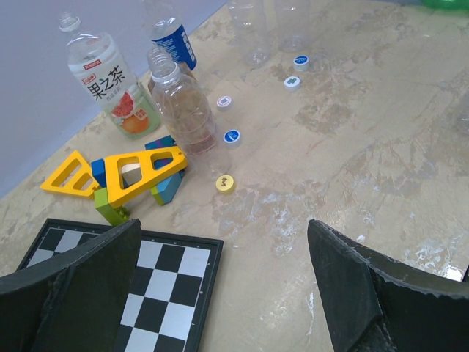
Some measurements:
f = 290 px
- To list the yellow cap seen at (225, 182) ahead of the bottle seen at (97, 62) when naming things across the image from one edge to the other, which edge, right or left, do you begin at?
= right
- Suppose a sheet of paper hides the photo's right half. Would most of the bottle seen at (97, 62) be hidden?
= no
